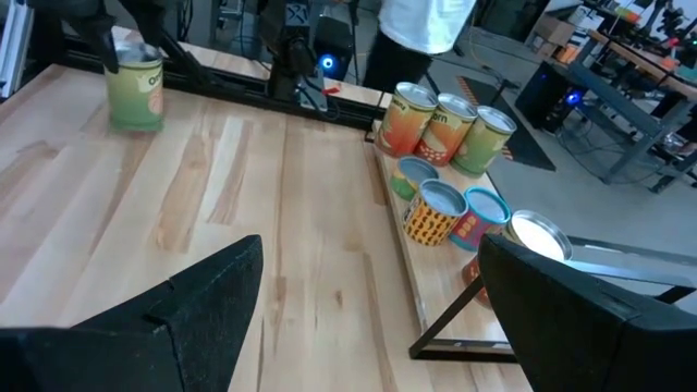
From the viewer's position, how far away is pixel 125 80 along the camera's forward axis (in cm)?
45.2

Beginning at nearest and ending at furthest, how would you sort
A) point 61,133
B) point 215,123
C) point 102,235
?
point 102,235 → point 61,133 → point 215,123

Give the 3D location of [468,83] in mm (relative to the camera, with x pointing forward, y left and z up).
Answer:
(3513, -1225, 1100)

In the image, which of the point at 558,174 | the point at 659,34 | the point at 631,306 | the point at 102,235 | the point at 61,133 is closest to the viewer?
the point at 631,306

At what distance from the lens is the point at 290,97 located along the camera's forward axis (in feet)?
2.11

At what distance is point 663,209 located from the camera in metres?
2.77

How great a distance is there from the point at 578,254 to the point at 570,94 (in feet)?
6.05

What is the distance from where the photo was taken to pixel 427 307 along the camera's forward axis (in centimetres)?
37.7

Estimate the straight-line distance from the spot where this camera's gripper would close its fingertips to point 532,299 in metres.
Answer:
0.04

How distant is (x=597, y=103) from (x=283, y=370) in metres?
3.98

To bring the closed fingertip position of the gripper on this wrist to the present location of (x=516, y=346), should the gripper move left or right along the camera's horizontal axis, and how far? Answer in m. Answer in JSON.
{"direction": "right", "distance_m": 0.033}

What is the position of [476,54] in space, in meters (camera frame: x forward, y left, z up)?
(4.341, -1.611, 1.710)

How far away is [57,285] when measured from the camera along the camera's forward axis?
32.5 centimetres

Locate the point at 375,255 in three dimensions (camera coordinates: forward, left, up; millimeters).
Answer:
(469, -39, -81)

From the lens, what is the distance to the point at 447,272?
1.387 feet

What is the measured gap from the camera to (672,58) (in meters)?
2.85

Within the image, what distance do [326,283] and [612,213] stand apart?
2.81m

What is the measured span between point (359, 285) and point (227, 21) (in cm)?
278.0

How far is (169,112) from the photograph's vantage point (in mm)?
556

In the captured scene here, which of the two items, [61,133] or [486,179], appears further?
[486,179]

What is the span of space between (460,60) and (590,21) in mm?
1447

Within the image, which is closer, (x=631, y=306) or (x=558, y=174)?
(x=631, y=306)

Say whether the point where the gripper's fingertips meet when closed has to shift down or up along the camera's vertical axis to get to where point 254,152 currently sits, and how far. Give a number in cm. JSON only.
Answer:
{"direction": "up", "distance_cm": 8.2}

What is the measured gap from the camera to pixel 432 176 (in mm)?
507

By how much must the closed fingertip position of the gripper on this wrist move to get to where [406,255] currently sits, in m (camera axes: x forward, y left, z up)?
(0.323, -0.064, -0.056)

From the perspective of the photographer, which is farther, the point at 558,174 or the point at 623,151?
the point at 623,151

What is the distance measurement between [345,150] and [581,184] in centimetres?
272.7
